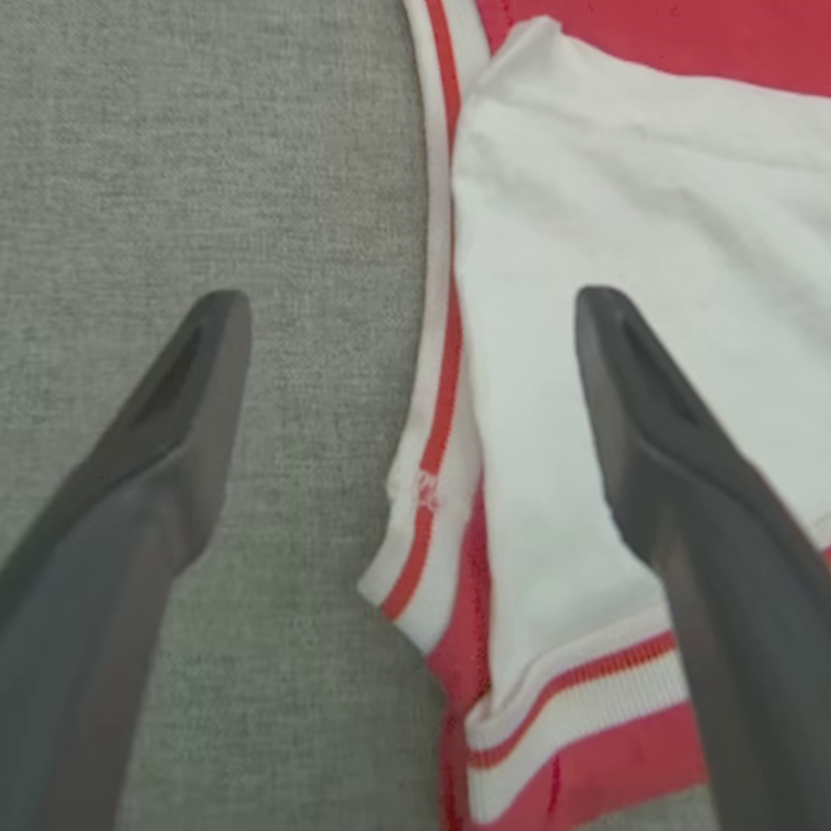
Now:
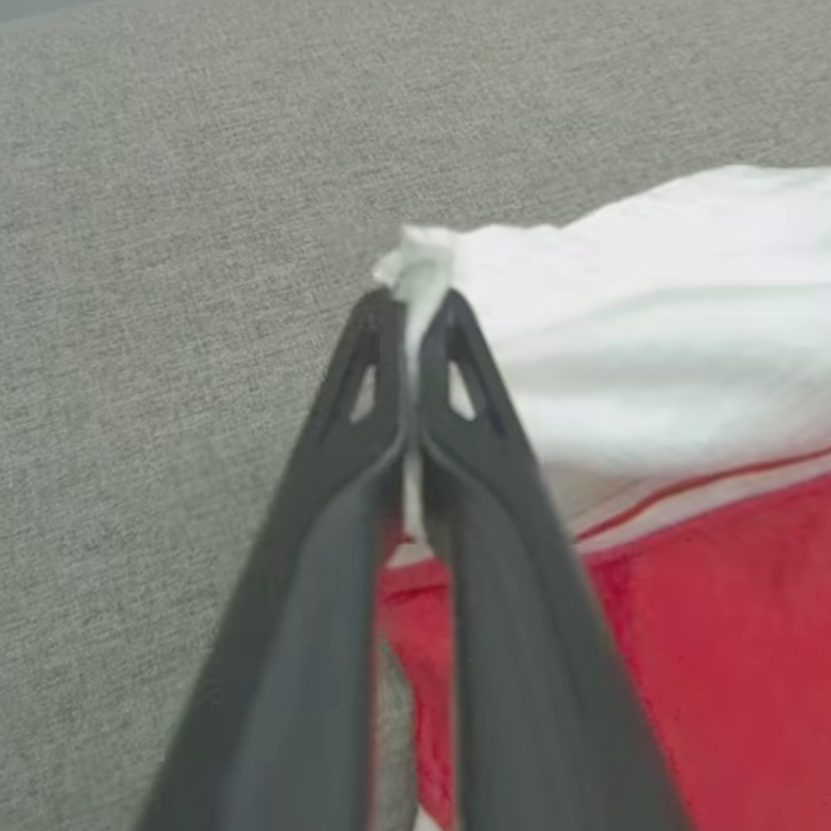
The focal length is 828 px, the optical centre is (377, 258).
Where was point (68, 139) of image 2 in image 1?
out of view
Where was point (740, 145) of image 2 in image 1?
out of view
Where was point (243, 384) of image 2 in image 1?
out of view
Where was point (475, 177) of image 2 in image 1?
out of view
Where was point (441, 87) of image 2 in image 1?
out of view
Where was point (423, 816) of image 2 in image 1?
out of view
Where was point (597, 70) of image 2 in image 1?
out of view
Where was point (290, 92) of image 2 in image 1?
out of view
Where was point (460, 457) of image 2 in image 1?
on the gripper
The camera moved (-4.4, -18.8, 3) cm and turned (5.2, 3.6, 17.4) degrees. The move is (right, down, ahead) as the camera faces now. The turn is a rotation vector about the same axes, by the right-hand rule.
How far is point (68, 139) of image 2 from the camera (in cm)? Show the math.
Match in image 1: out of view, so can't triangulate
Estimated depth: about 26.7 cm
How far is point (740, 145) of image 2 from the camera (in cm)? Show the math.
Match in image 1: out of view, so can't triangulate
Estimated depth: about 27.4 cm
